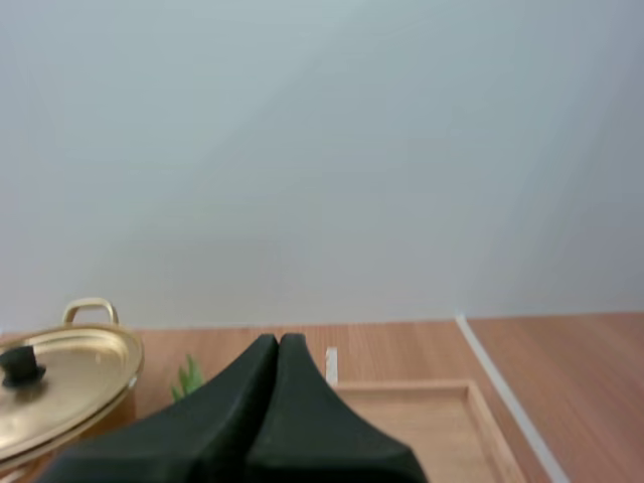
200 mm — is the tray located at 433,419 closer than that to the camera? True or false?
false
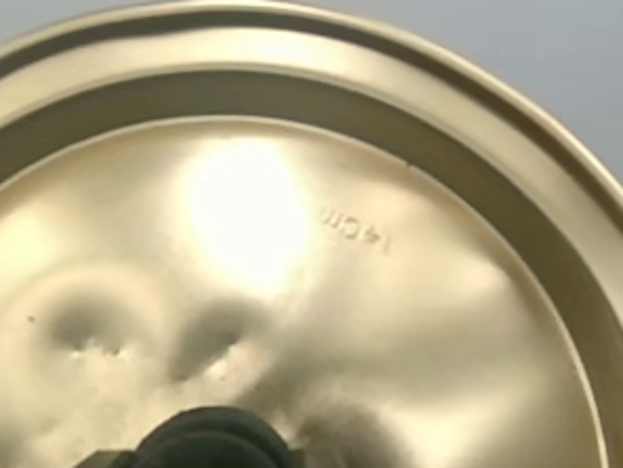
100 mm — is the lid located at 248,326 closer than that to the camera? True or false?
false
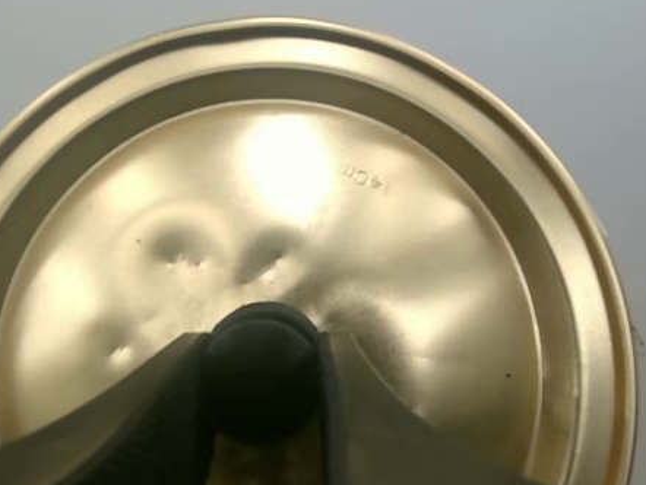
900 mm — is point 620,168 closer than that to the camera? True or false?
true
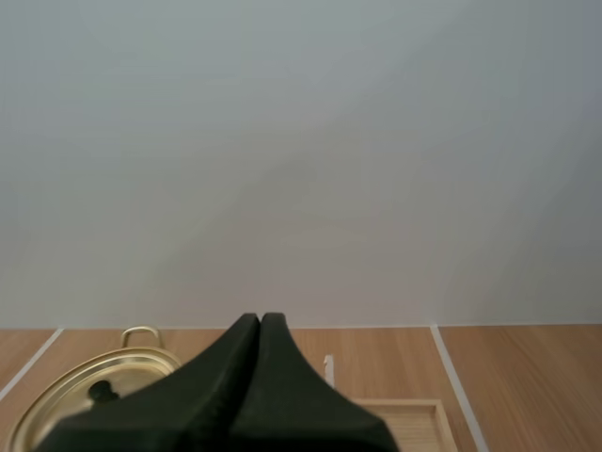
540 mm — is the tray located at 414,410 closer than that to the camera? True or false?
true
